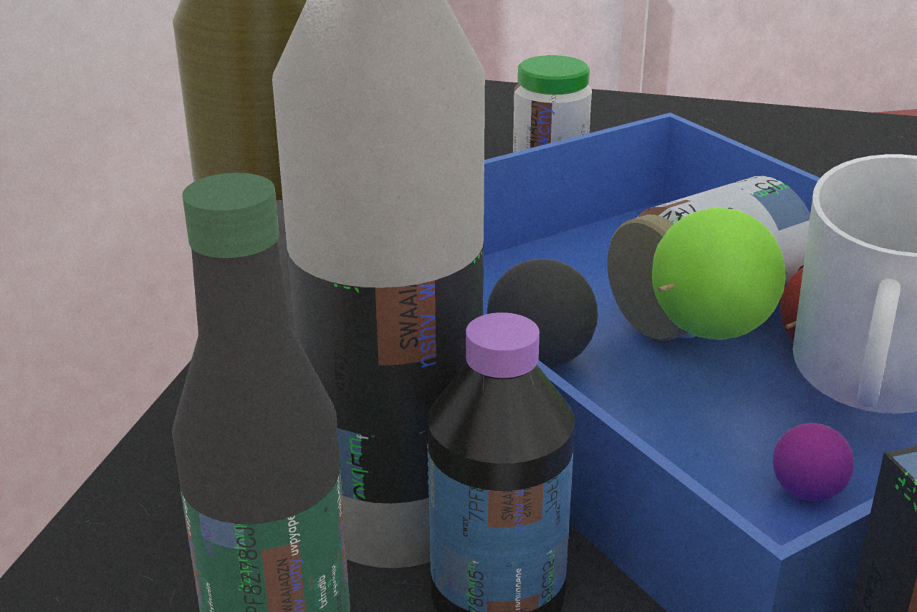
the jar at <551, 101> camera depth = 893 mm
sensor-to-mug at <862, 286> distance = 557 mm
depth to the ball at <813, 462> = 566 mm
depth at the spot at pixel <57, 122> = 903 mm
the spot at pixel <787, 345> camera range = 720 mm
